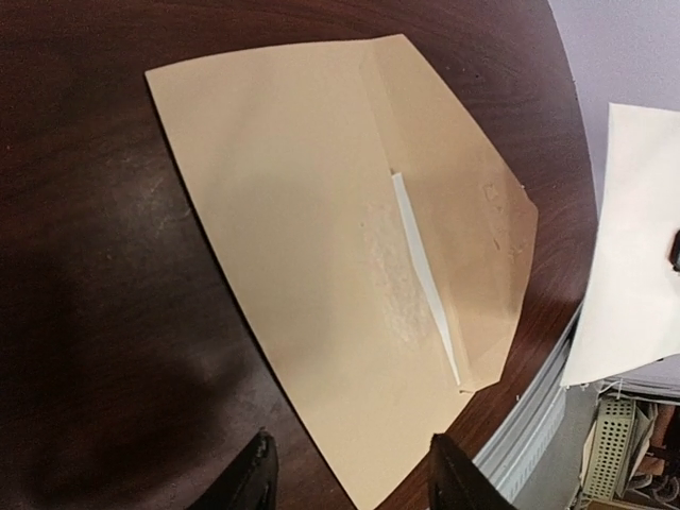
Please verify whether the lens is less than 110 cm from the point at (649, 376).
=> Yes
